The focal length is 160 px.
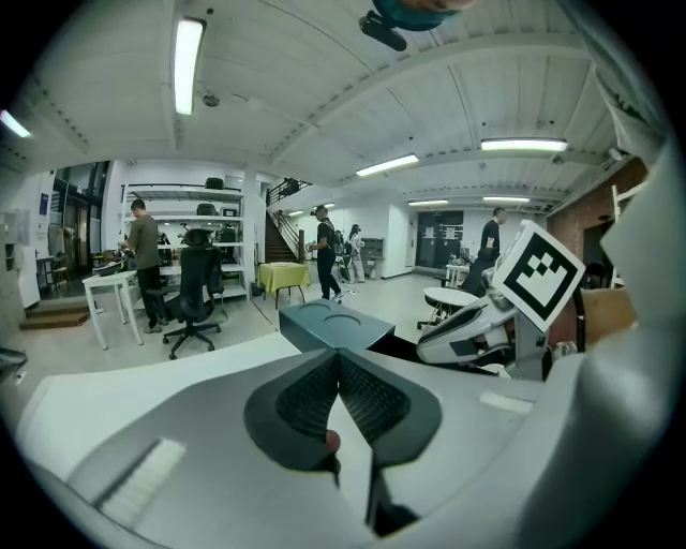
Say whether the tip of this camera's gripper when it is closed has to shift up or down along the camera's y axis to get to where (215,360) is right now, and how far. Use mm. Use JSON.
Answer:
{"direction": "down", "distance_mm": 133}

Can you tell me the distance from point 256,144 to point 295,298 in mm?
3047

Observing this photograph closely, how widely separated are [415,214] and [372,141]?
4.160 meters

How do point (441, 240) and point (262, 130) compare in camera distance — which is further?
point (441, 240)

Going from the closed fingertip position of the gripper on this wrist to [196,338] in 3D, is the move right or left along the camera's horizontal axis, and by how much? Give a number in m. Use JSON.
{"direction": "left", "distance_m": 1.579}

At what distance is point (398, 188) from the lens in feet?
14.554

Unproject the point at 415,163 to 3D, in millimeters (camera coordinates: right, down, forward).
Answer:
(1557, -2201, 2732)

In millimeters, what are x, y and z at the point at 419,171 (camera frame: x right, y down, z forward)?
(1897, -2363, 3186)

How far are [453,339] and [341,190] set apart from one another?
5196 millimetres

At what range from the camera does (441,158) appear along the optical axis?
7.792 ft

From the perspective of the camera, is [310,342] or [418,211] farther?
[418,211]

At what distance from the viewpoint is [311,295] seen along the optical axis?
3163mm

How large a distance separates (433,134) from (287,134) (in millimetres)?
2393

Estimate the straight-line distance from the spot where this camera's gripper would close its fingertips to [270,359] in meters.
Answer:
0.276

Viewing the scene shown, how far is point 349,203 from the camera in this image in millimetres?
5391

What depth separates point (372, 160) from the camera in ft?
9.878

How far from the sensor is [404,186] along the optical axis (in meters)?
4.219

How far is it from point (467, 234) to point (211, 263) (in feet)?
22.941

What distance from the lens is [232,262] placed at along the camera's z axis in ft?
10.001

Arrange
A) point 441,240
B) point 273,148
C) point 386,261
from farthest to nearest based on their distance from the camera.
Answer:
point 441,240
point 386,261
point 273,148

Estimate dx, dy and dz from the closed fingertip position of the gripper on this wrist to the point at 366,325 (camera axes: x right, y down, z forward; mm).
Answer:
(50, 61, 221)

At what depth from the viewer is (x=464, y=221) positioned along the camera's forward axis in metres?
4.840

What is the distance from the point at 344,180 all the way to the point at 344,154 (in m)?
1.223

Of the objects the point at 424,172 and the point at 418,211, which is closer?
the point at 424,172

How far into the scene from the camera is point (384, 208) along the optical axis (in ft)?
15.348

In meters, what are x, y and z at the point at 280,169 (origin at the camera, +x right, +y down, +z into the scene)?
(-1.305, -2.287, 3.154)

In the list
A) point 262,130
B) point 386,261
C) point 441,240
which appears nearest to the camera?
point 262,130
